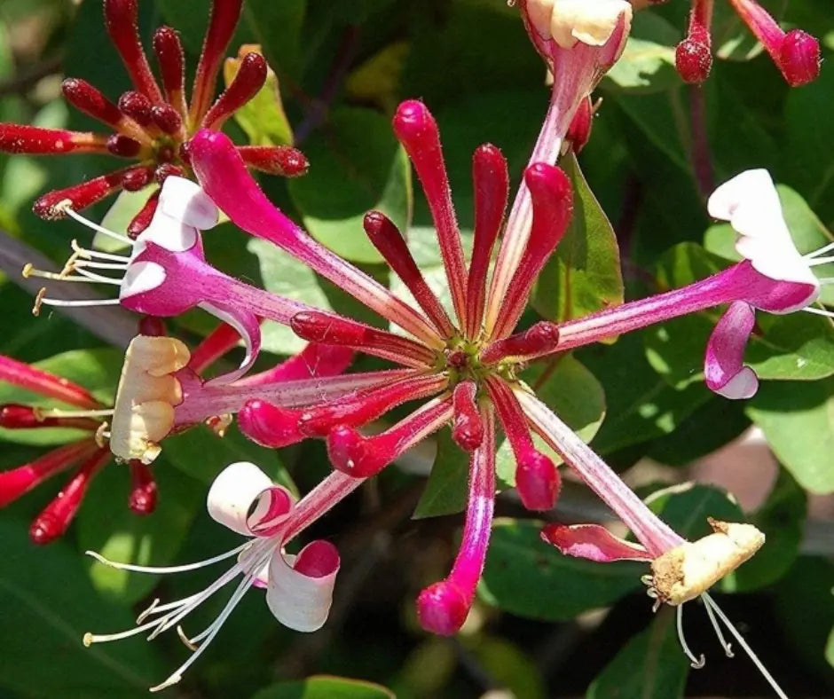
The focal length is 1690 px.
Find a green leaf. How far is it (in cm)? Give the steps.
Position in the image: (580, 260)
Endpoints: (573, 317), (575, 157)
Apparent size = √((575 - 573)² + (317 - 157)²) = 160 px
Actual size ≈ 1.7 cm
Distance = focal length × actual size / apparent size = 1690 × 1.7 / 160 = 18.0 cm
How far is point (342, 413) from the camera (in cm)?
16.1
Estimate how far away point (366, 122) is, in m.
0.212
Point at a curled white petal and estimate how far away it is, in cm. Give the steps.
Position in the image: (760, 226)
Endpoints: (730, 179), (814, 286)
Apparent size = √((814 - 730)² + (286 - 179)²) = 136 px
Actual size ≈ 1.3 cm
Distance = focal length × actual size / apparent size = 1690 × 1.3 / 136 = 16.2 cm
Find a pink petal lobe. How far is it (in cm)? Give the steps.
Position in the image: (592, 543)
Endpoints: (541, 532), (650, 556)
Apparent size = √((650 - 541)² + (556 - 532)²) = 112 px
Actual size ≈ 1.1 cm
Distance = focal length × actual size / apparent size = 1690 × 1.1 / 112 = 16.6 cm
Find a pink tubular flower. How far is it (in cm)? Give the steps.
Position in the image: (655, 540)
Endpoints: (519, 399), (785, 697)
Apparent size = √((785 - 519)² + (697 - 399)²) = 399 px
Actual size ≈ 3.8 cm
Distance = focal length × actual size / apparent size = 1690 × 3.8 / 399 = 16.1 cm
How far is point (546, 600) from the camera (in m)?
0.224
